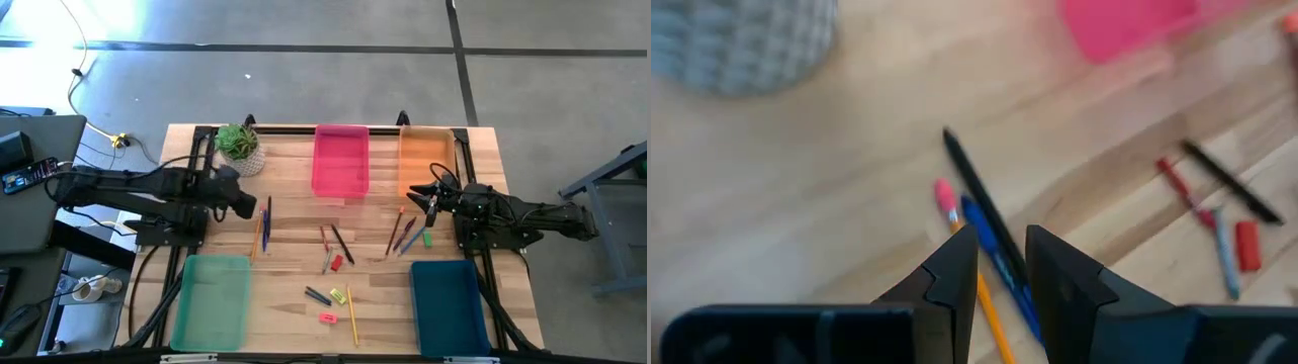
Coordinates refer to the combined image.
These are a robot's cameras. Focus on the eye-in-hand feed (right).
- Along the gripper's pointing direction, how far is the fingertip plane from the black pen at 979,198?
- 129 millimetres
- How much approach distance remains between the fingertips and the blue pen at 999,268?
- 111 millimetres
